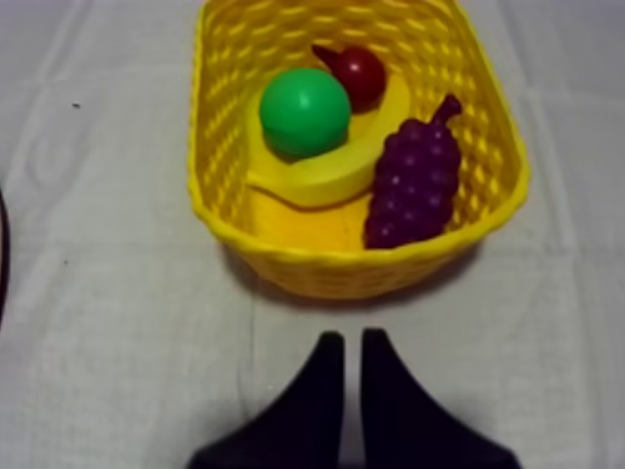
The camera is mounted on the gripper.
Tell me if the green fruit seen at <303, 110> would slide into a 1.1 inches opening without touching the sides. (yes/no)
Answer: No.
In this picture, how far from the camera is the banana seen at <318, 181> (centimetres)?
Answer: Close to 31 centimetres.
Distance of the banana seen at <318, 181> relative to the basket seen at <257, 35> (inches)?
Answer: Around 5 inches.
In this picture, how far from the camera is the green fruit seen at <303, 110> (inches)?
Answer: Depth: 12 inches.
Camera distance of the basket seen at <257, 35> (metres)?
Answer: Estimated at 0.33 metres.
